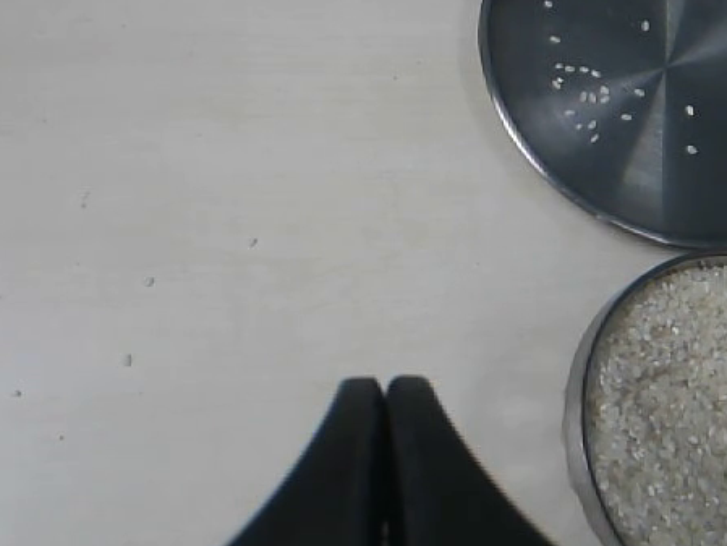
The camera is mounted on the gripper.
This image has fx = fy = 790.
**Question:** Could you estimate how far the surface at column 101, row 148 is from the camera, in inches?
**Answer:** Approximately 13.9 inches

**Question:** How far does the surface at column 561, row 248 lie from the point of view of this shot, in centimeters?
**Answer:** Approximately 37.4 centimeters

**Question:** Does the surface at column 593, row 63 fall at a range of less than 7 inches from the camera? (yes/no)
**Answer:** No

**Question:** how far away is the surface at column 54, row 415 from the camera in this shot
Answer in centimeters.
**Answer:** Approximately 31.9 centimeters

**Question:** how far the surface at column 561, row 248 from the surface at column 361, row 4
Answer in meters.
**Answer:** Approximately 0.156 meters

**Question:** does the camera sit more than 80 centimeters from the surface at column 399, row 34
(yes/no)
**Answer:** No

